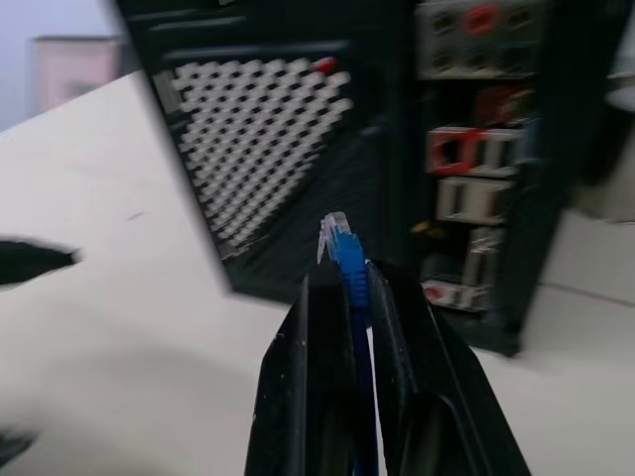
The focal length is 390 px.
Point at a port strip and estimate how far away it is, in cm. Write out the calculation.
Pixel: (475, 188)
Edge pixels: (437, 198), (505, 203)
Size in pixels = sqrt((505 - 437)**2 + (203 - 198)**2) = 68 px
Physical size ~ 2.8 cm
Distance from the camera = focal length * physical size / size in pixels = 390 * 2.8 / 68 = 16.1 cm
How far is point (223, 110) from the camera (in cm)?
18.4
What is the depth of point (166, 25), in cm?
16.4
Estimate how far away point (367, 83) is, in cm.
15.2
